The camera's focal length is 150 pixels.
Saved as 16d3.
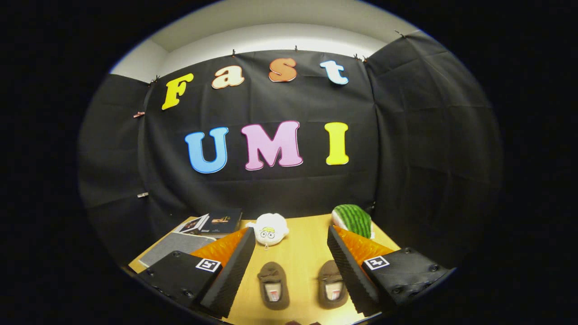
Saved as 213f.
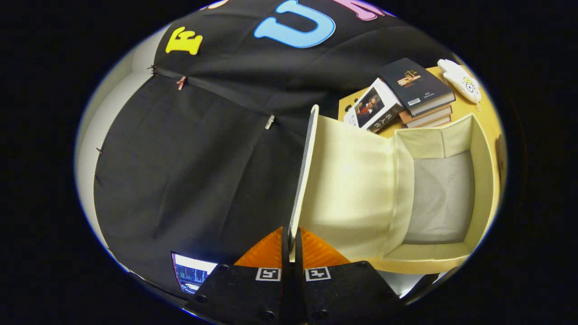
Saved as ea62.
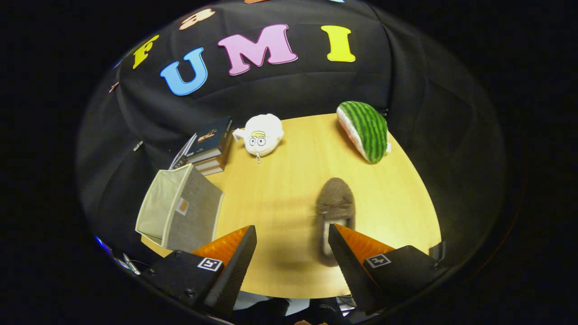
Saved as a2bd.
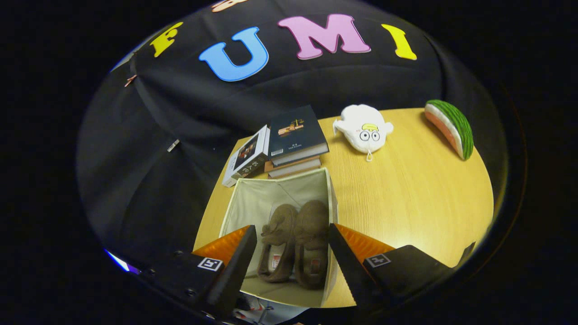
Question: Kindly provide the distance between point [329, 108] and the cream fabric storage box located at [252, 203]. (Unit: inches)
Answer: Close to 25.0 inches.

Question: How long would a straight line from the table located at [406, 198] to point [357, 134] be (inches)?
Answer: Best guess: 10.0 inches.

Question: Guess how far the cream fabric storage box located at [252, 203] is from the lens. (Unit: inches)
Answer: Roughly 13.2 inches.

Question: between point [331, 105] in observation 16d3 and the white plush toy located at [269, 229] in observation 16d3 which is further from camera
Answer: Point [331, 105] in observation 16d3 is the farther one.

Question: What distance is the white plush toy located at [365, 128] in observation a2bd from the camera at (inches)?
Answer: Around 15.1 inches.

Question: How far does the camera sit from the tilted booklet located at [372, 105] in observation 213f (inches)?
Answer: It's about 15.6 inches away.

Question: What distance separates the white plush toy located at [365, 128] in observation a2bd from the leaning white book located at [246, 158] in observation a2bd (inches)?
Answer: Somewhere around 16.1 inches.

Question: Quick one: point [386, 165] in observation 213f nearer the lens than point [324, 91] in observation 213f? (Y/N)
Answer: Y.

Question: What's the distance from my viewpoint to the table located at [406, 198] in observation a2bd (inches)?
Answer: That's 11.6 inches.

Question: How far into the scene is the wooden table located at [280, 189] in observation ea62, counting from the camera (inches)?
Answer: About 17.1 inches.

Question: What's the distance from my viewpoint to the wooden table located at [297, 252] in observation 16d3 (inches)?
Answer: About 19.4 inches.

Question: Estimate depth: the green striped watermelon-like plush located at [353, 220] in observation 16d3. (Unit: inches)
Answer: 20.2 inches from the camera.

